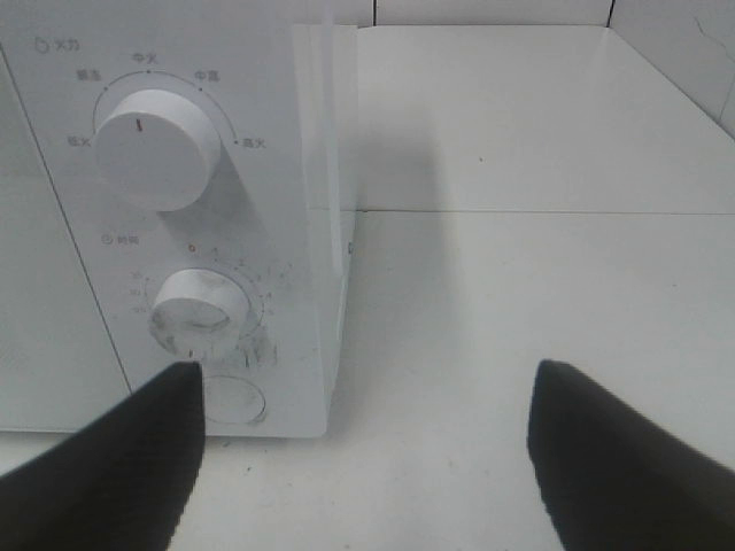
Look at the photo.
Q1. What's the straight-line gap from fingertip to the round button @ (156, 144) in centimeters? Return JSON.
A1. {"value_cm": 11.1}

